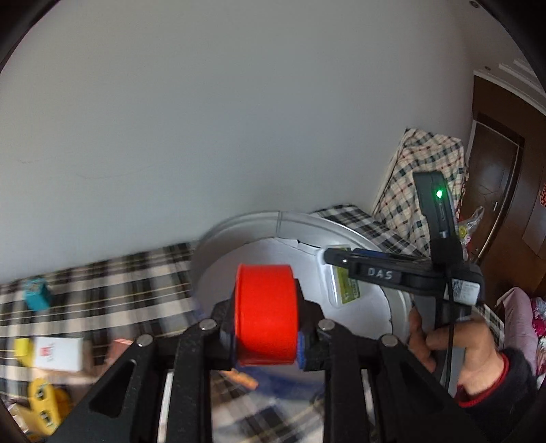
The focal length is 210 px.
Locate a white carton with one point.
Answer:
(58, 352)

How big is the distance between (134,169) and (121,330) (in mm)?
202

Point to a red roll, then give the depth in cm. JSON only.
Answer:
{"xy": [266, 313], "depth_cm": 8.1}

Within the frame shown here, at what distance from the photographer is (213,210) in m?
0.333

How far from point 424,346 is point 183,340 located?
0.195 meters

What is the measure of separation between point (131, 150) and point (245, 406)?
31.4 centimetres

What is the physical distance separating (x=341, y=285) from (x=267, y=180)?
8.93 inches

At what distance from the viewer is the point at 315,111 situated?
1.109 feet

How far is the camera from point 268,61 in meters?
0.237

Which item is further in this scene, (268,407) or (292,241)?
(292,241)

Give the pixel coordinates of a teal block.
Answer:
(36,293)

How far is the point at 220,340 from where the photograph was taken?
0.071m

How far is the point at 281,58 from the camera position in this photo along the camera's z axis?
241 millimetres

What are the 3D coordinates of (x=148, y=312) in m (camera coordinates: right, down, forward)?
(-0.138, 0.092, 0.202)

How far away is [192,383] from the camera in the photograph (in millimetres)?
45

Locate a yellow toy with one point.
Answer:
(44, 405)

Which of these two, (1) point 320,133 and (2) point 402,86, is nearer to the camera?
(1) point 320,133

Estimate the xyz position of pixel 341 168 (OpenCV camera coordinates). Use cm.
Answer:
(18.1, -15.9, 47.1)

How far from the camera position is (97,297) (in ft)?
0.632

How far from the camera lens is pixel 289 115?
0.316 m

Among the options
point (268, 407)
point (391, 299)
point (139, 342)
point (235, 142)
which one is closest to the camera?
point (139, 342)
